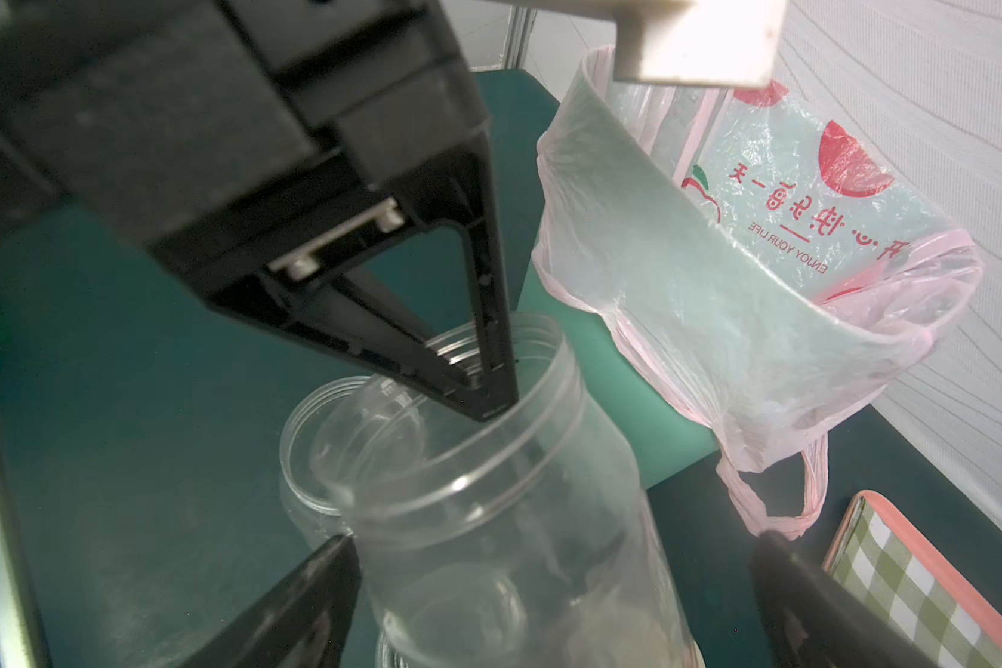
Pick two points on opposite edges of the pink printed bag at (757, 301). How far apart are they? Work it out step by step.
Actual size: about 20.0 cm
Edges: (538, 146), (881, 389)
Size in pixels = sqrt((881 - 538)^2 + (389 - 146)^2) = 420 px
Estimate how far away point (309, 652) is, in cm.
8.0
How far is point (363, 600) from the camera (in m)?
0.27
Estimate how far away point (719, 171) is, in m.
0.33
